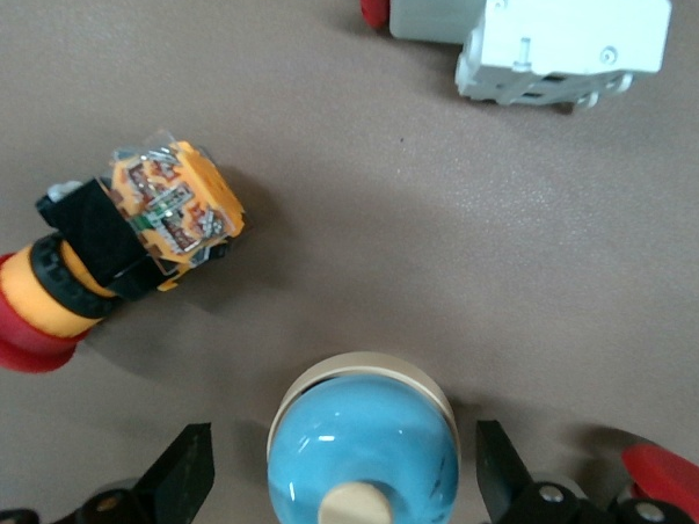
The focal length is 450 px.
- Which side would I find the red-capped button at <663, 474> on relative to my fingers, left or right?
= right
